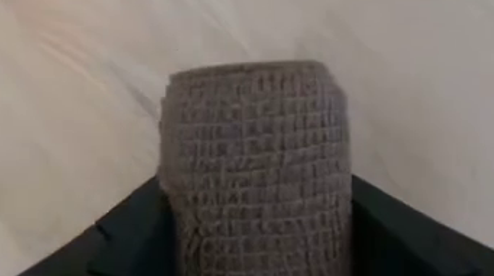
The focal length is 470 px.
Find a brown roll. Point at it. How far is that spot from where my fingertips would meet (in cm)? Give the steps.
Where the fingertips would meet: pixel (248, 184), depth ≈ 10.9 cm
Brown roll: pixel (254, 155), depth ≈ 8.2 cm
Forward = object depth - fingertip depth = 8.2 - 10.9 = -2.7 cm
Right of the fingertips ≈ -0.2 cm
Down from the fingertips ≈ -1.0 cm
Distance = √(forward² + right² + down²) = √((-2.7)² + (-0.2)² + (-1.0)²) = 2.9 cm
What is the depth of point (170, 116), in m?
0.091
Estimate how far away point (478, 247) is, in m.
0.067
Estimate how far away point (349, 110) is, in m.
0.139
